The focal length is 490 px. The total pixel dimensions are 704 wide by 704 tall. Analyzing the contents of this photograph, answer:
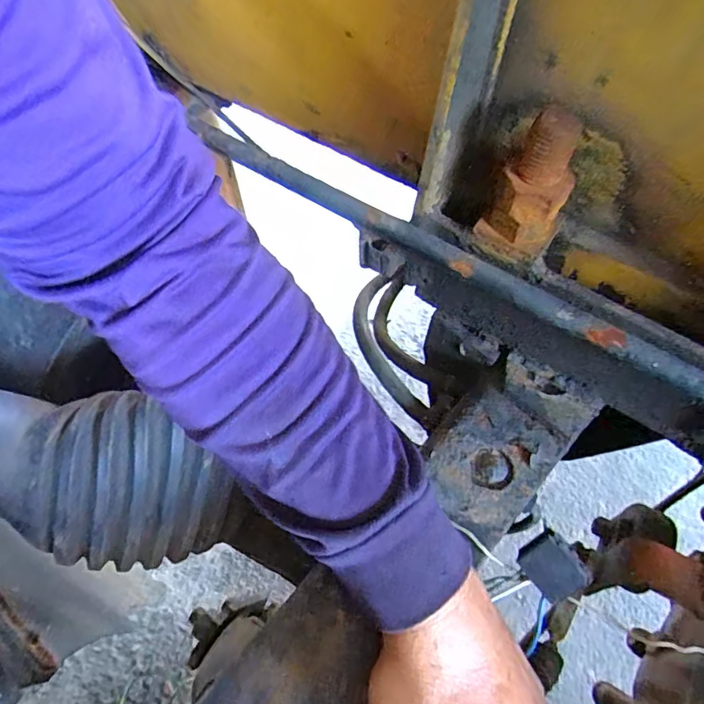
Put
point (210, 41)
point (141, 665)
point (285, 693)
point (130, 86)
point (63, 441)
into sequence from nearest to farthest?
point (130, 86) → point (285, 693) → point (63, 441) → point (210, 41) → point (141, 665)

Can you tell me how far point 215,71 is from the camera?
0.366 metres

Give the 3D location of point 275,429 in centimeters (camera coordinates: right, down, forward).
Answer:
(-3.6, 3.6, 22.9)

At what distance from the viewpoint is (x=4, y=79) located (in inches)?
6.27

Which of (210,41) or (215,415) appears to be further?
(210,41)

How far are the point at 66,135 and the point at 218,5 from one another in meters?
0.212

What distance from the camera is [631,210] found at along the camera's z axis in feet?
0.853

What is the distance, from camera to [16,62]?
15.9 cm

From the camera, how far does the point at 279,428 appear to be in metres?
0.229

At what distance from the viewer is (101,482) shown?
29.5cm

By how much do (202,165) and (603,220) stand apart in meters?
0.213

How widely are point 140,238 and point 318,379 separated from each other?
0.100 m

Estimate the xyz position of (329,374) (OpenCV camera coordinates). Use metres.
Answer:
(-0.011, 0.011, 0.240)

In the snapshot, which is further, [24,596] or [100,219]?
[24,596]

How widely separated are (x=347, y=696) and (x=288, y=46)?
0.388 m

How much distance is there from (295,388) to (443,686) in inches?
5.70

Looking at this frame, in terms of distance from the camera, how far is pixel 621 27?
19.9cm

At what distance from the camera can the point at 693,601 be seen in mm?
361

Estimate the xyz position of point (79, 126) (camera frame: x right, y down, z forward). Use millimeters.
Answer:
(-101, -84, 182)

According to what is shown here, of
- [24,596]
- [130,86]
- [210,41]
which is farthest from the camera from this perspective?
[24,596]

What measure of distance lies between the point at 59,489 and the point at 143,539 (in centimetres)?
6.2

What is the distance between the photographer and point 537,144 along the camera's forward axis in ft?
0.755

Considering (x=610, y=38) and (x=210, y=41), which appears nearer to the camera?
(x=610, y=38)
